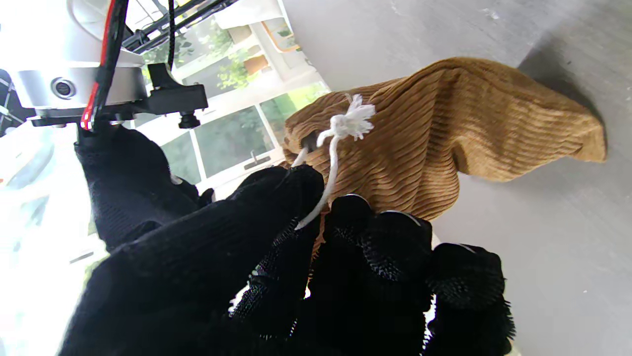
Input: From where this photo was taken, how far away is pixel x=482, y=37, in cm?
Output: Around 20.4cm.
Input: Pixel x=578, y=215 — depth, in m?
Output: That's 0.198m.
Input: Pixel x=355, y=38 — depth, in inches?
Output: Approximately 17.3in.
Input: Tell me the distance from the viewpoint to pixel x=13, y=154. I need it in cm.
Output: Estimated at 98.2cm.
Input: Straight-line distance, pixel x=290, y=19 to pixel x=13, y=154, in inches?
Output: Best guess: 44.3in.
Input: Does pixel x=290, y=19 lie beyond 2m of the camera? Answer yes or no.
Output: no
